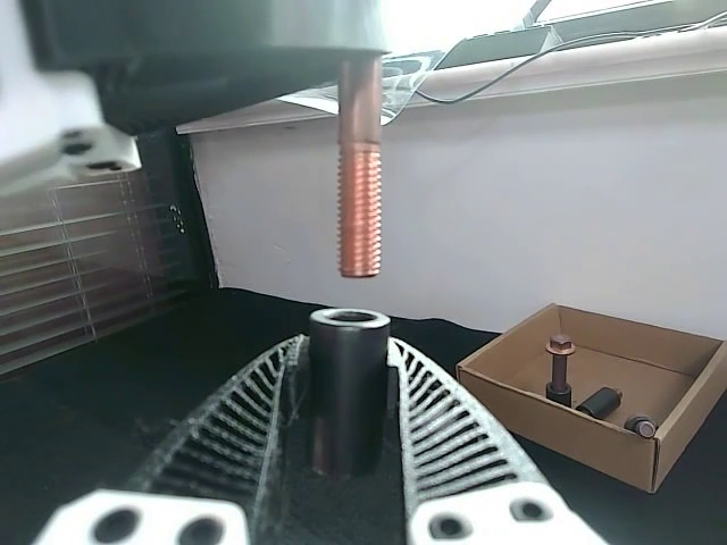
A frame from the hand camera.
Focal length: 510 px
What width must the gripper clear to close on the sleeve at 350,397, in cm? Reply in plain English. The sleeve at 350,397 is approximately 1.9 cm in width.
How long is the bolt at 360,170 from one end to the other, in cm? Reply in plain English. The span of the bolt at 360,170 along its longest direction is 5.1 cm.
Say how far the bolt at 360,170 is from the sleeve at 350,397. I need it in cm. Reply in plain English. The 3D distance between the bolt at 360,170 and the sleeve at 350,397 comes to 5.5 cm.
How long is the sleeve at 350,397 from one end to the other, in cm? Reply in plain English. The overall length of the sleeve at 350,397 works out to 4.2 cm.
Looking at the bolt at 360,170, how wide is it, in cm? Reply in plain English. From the image, the width of the bolt at 360,170 is estimated at 1.0 cm.
